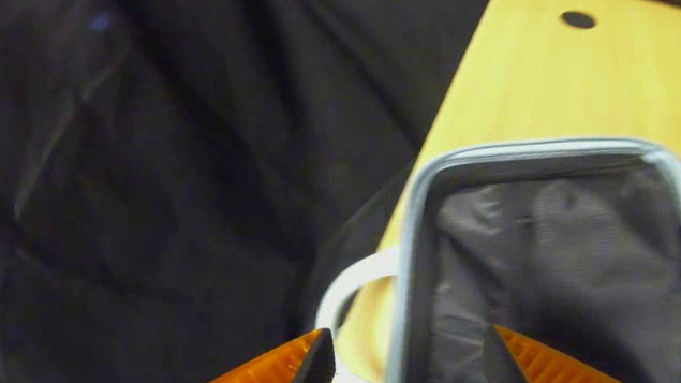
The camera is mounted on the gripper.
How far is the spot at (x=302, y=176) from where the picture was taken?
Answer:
0.791 m
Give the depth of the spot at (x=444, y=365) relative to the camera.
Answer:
0.192 m
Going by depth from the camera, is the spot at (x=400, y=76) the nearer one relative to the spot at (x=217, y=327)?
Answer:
No
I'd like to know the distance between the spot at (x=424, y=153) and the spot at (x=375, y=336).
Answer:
0.203 m
